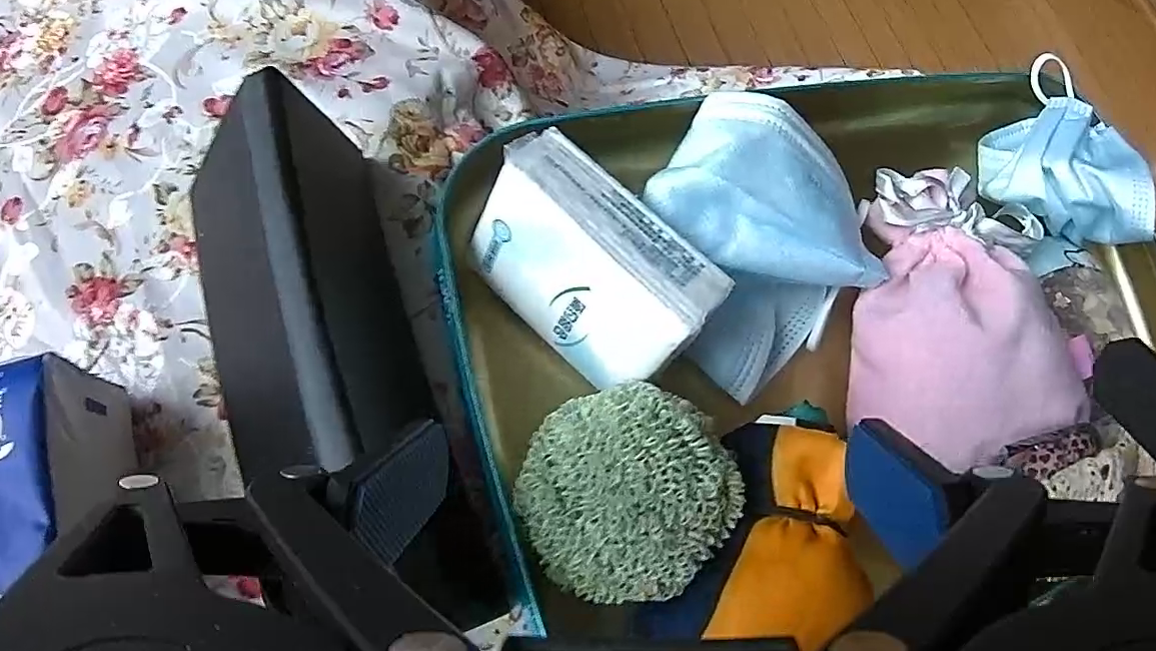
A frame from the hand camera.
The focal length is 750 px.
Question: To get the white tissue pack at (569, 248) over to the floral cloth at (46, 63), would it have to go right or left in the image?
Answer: left

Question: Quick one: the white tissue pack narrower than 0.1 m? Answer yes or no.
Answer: Yes

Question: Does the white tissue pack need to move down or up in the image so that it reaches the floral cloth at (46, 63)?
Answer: up

